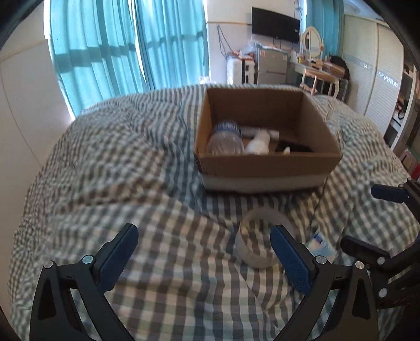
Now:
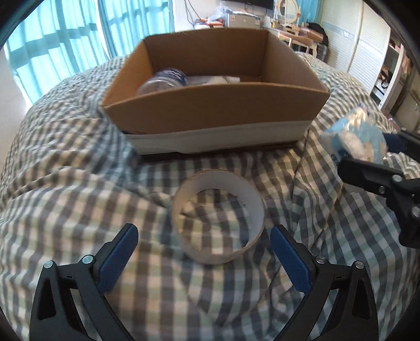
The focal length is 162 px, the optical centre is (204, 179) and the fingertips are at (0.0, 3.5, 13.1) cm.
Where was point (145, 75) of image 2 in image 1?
[209, 124]
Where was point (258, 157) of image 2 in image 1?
[289, 198]
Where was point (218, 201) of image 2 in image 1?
[262, 228]
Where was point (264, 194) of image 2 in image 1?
[293, 224]
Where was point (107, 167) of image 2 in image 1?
[178, 194]
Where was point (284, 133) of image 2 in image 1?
[309, 182]
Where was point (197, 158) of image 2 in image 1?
[248, 196]
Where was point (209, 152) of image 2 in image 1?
[257, 192]
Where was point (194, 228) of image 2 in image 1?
[247, 244]
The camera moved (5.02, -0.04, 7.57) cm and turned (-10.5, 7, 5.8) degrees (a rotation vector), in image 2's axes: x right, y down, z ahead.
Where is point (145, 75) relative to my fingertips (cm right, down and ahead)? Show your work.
Match in image 1: (209, 124)
Lens distortion: too large to triangulate
Depth ≈ 19.3 cm
Right of the camera ≈ -8.8 cm
Down from the camera ≈ -15.6 cm
From the fingertips = (right, down, depth) - fingertips = (-8.8, -15.6, 19.3) - (0.0, 3.5, 13.1) = (-8.8, -19.1, 6.2) cm
Between the fingers? no
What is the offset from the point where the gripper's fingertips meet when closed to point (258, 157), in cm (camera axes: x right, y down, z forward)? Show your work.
Match in image 1: (289, 198)
Lens distortion: too large to triangulate
Depth ≈ 19.7 cm
Right of the camera ≈ 6.9 cm
Down from the camera ≈ -2.8 cm
From the fingertips = (right, down, depth) - fingertips = (6.9, -2.8, 19.7) - (0.0, 3.5, 13.1) = (6.9, -6.3, 6.6) cm
Between the fingers? no
